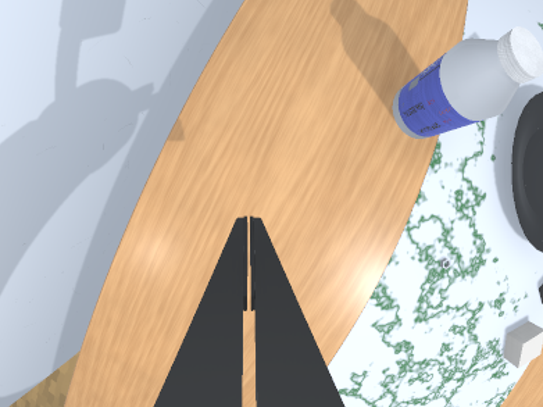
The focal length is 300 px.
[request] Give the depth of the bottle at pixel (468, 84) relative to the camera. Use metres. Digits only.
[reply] 0.15
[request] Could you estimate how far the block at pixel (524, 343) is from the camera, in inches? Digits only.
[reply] 10
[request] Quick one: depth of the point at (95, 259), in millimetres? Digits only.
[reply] 445
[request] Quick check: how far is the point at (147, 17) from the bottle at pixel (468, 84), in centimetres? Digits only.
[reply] 31
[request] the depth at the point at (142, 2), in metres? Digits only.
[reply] 0.24
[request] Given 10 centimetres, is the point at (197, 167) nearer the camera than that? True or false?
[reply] False
